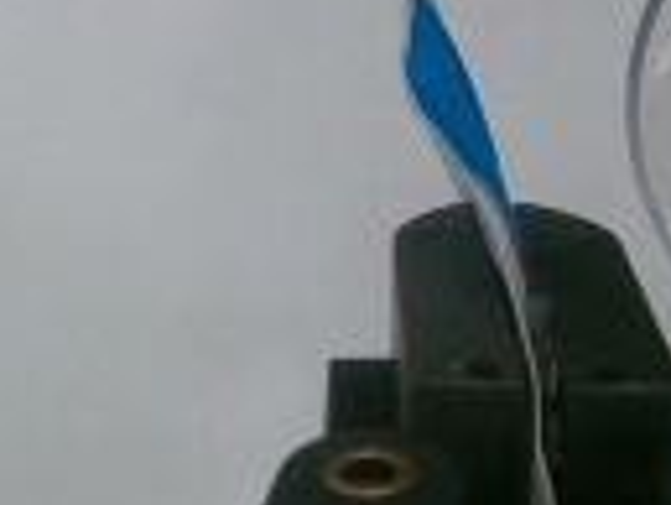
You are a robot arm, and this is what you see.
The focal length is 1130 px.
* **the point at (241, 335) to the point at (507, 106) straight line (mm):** 105
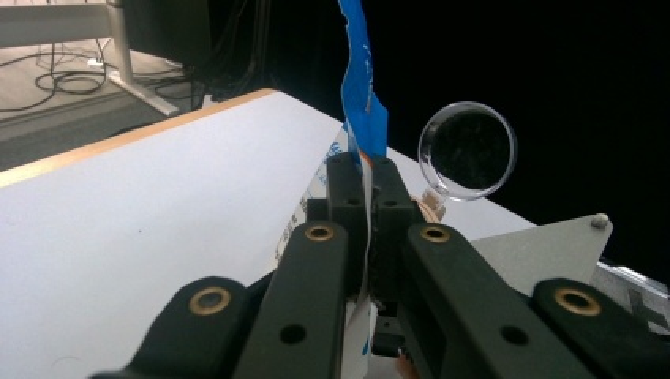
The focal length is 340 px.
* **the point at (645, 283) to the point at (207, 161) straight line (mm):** 1881
